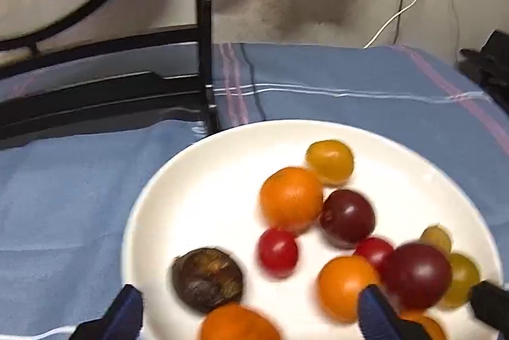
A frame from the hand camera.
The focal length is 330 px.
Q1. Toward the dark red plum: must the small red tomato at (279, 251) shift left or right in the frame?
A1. right

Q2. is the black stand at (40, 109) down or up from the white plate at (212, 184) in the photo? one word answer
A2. up

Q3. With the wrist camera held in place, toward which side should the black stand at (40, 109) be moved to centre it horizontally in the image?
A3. right

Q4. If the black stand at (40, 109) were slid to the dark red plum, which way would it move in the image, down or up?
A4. down

